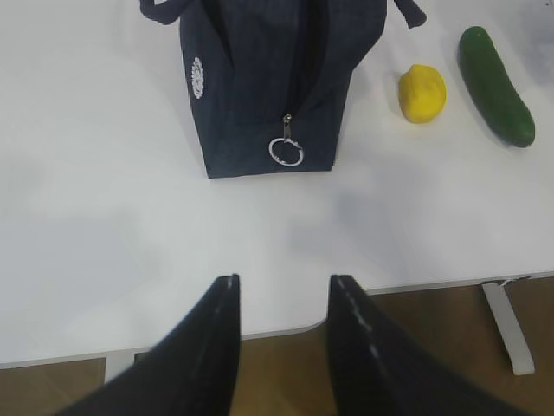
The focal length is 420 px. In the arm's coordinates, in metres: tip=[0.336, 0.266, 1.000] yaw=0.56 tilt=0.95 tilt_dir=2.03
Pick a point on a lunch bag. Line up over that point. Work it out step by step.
Lunch bag: at (268, 83)
Spot straight below the gripper: (233, 412)
Error right in the image ≈ 0.004 m
Error up in the image ≈ 0.202 m
Image right, in the arm's axes = (cos(yaw), sin(yaw)) = (cos(0.56), sin(0.56)) = (0.847, 0.531)
Image up, in the arm's axes = (-sin(yaw), cos(yaw)) = (-0.531, 0.847)
Move = error right * image right + error up * image up = 0.004 * (0.847, 0.531) + 0.202 * (-0.531, 0.847) = (-0.104, 0.173) m
Goal = tip + move = (0.336, 0.266) + (-0.104, 0.173) = (0.232, 0.439) m
Distance to move = sqrt((-0.104)^2 + 0.173^2) = 0.202 m
Lined up to begin with (within 0.02 m)? 0.202 >= 0.02, so no
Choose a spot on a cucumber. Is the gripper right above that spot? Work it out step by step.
Cucumber: at (495, 85)
Spot straight below the gripper: (233, 412)
Error right in the image ≈ 0.252 m
Error up in the image ≈ 0.310 m
Image right, in the arm's axes = (cos(yaw), sin(yaw)) = (cos(0.56), sin(0.56)) = (0.847, 0.531)
Image up, in the arm's axes = (-sin(yaw), cos(yaw)) = (-0.531, 0.847)
Move = error right * image right + error up * image up = 0.252 * (0.847, 0.531) + 0.310 * (-0.531, 0.847) = (0.049, 0.396) m
Goal = tip + move = (0.336, 0.266) + (0.049, 0.396) = (0.385, 0.662) m
Distance to move = sqrt(0.049^2 + 0.396^2) = 0.399 m
Lined up (within 0.02 m)? 0.399 >= 0.02, so no
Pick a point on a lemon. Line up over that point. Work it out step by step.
Lemon: at (421, 92)
Spot straight below the gripper: (233, 412)
Error right in the image ≈ 0.174 m
Error up in the image ≈ 0.298 m
Image right, in the arm's axes = (cos(yaw), sin(yaw)) = (cos(0.56), sin(0.56)) = (0.847, 0.531)
Image up, in the arm's axes = (-sin(yaw), cos(yaw)) = (-0.531, 0.847)
Move = error right * image right + error up * image up = 0.174 * (0.847, 0.531) + 0.298 * (-0.531, 0.847) = (-0.011, 0.345) m
Goal = tip + move = (0.336, 0.266) + (-0.011, 0.345) = (0.325, 0.611) m
Distance to move = sqrt((-0.011)^2 + 0.345^2) = 0.345 m
Lined up to begin with (within 0.02 m)? 0.345 >= 0.02, so no
